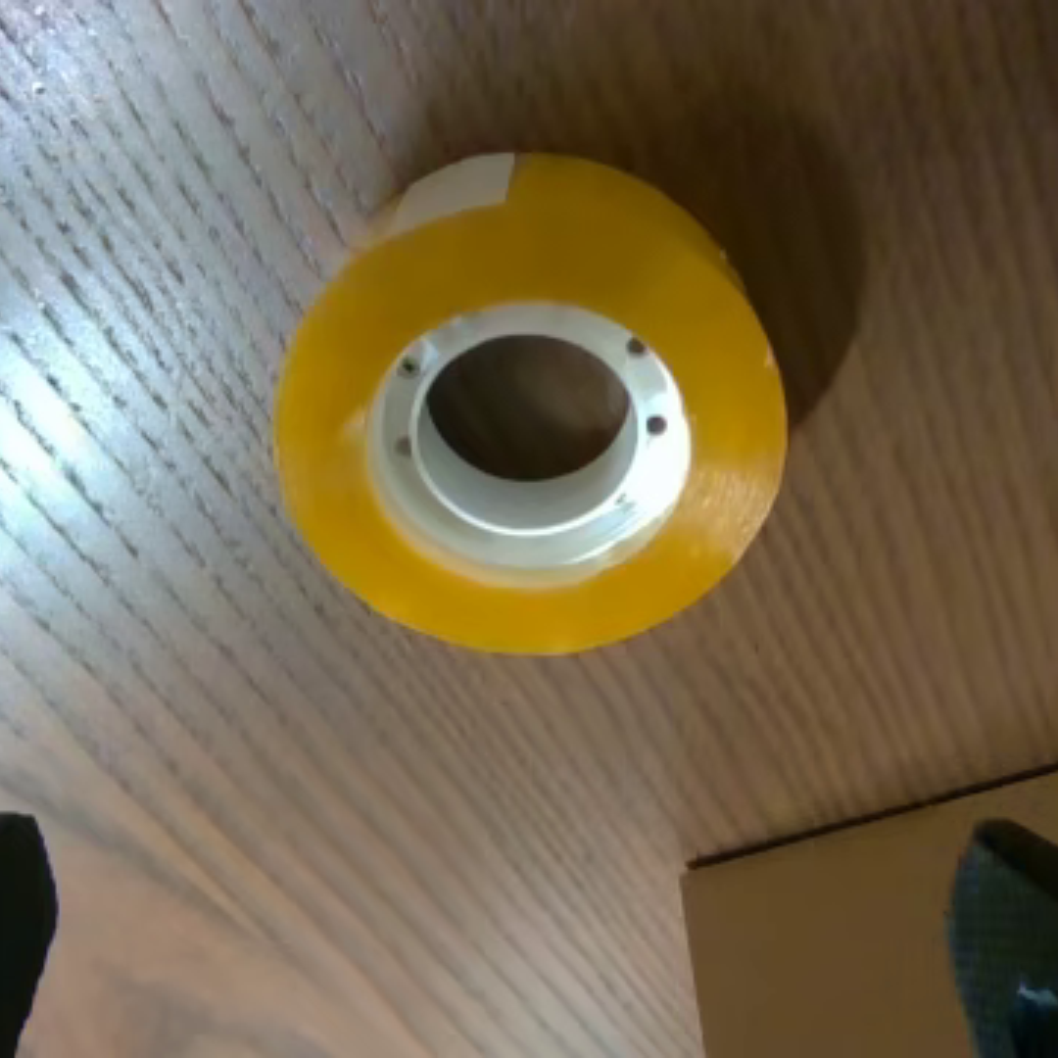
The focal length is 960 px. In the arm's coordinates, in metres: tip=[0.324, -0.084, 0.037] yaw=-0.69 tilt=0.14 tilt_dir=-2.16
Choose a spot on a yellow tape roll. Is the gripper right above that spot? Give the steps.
Yellow tape roll: pixel (533, 245)
Where the gripper would land: (482, 667)
Error right in the image ~ 0.004 m
Error up in the image ~ 0.053 m
Image right, in the arm's axes = (cos(yaw), sin(yaw)) = (cos(-0.69), sin(-0.69)) = (0.771, -0.637)
Image up, in the arm's axes = (-sin(yaw), cos(yaw)) = (0.637, 0.771)
Move = error right * image right + error up * image up = 0.004 * (0.771, -0.637) + 0.053 * (0.637, 0.771) = (0.037, 0.038) m
New position = tip + move = (0.324, -0.084) + (0.037, 0.038) = (0.361, -0.046) m
Distance to move = sqrt(0.037**2 + 0.038**2) = 0.053 m
Lined up (within 0.02 m)? 0.053 >= 0.02, so no
